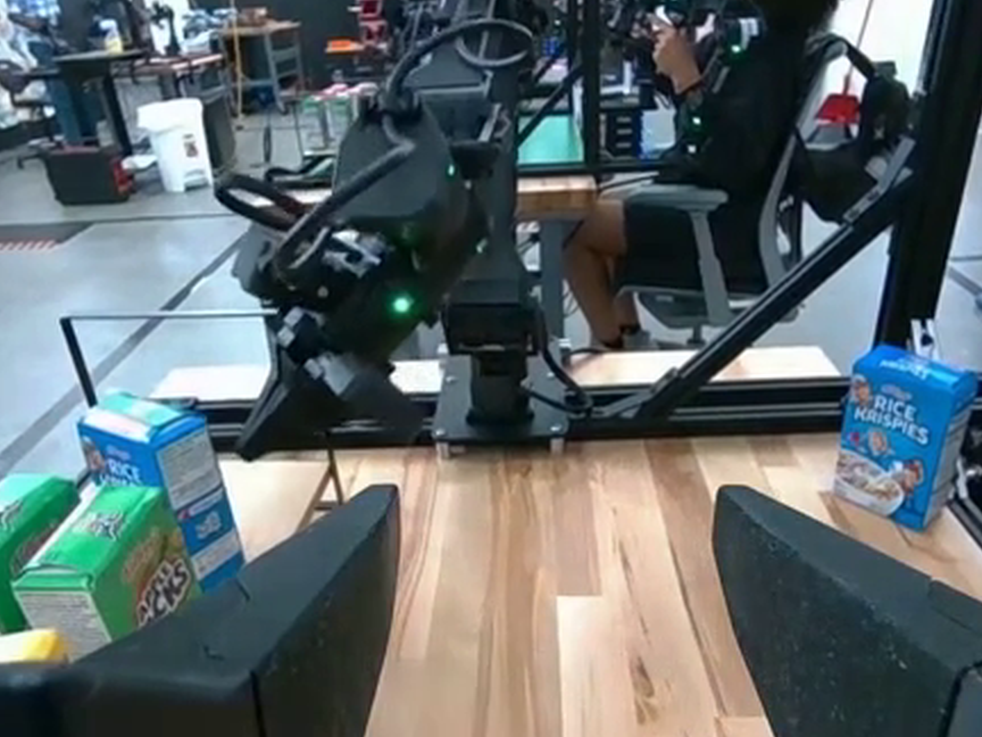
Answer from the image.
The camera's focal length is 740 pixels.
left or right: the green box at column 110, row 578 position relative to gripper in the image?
Left
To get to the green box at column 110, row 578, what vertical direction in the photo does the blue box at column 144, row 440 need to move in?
Down
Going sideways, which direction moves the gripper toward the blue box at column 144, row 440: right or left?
Left
